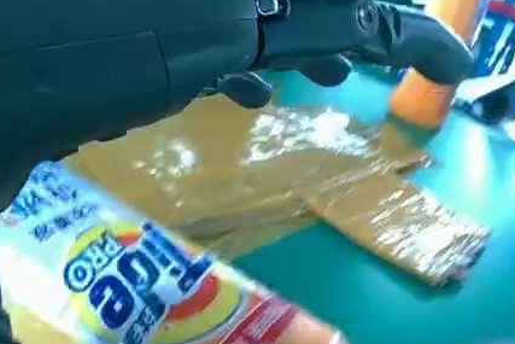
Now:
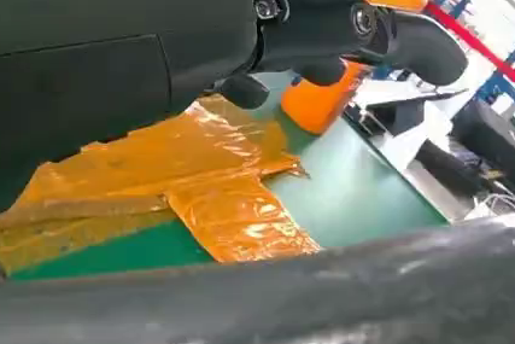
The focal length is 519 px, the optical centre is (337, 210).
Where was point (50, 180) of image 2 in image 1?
[188, 201]
